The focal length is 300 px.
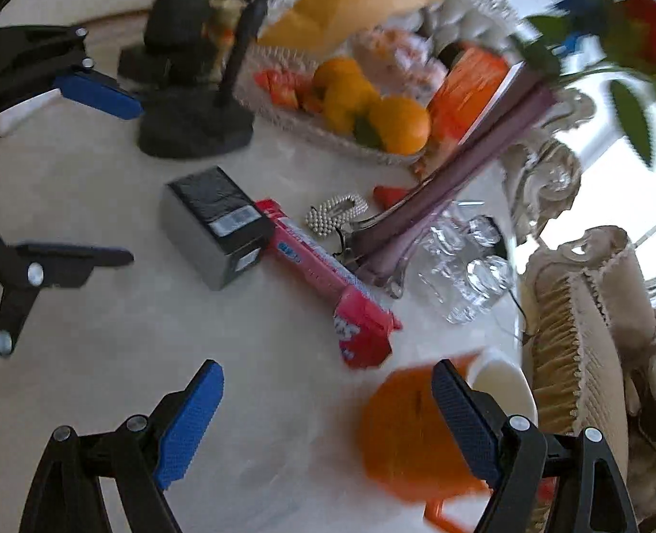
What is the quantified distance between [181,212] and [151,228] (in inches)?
1.66

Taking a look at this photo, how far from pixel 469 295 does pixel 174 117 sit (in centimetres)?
30.9

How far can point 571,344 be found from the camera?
54.9cm

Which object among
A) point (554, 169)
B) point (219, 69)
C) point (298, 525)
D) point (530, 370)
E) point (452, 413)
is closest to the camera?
point (452, 413)

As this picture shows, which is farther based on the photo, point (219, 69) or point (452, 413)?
point (219, 69)

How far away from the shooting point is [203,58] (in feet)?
0.857

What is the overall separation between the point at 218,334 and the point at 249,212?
0.068 m

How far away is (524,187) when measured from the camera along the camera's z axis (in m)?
0.895

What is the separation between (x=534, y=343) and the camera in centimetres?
68.8

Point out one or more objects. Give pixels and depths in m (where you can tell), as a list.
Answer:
- box [214, 228]: 0.138 m
- orange mug [420, 434]
- red wrapper [333, 286]
- sofa [611, 353]

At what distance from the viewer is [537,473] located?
0.140ft

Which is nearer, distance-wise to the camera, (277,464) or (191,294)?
(277,464)

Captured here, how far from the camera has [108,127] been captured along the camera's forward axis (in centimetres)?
18.8

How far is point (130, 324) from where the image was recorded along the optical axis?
12.8 centimetres

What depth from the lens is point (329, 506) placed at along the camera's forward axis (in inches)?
4.65

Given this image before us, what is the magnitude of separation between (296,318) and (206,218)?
0.080 metres

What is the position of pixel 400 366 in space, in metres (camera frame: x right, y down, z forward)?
(0.050, 0.068, 0.189)

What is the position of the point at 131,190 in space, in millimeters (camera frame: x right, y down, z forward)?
(-139, -56, 170)
